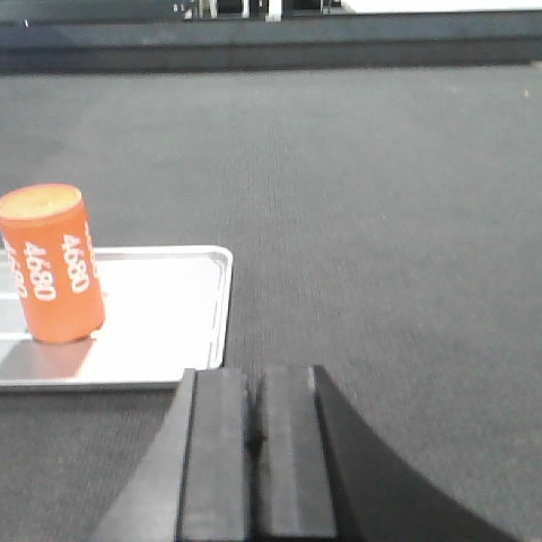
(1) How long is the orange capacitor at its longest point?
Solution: 9.3 centimetres
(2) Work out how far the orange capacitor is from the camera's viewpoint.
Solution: 30.3 centimetres
